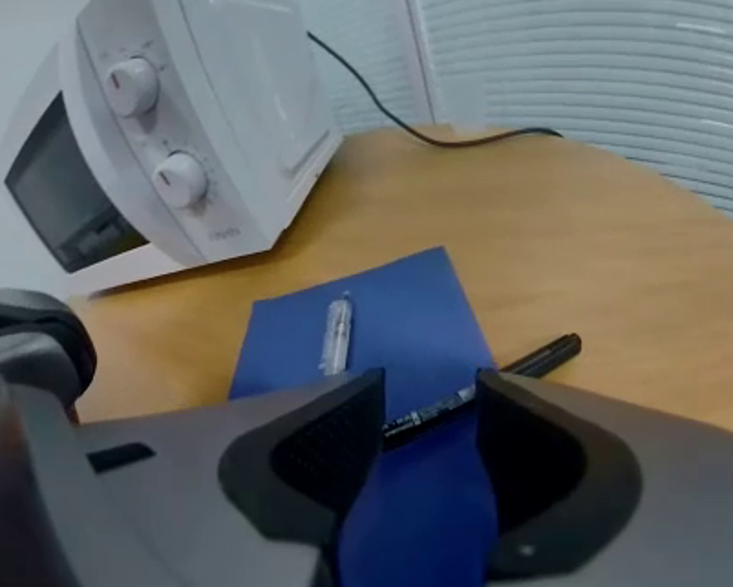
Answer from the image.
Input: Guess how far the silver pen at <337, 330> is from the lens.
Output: 167 millimetres.
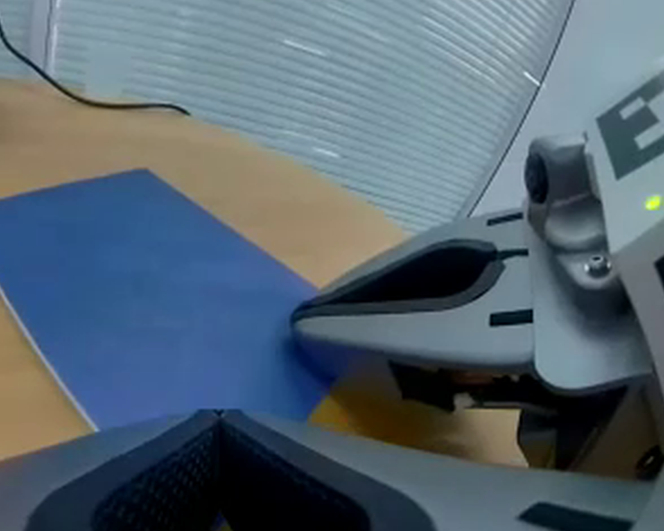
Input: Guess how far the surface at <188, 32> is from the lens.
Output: 483 millimetres.
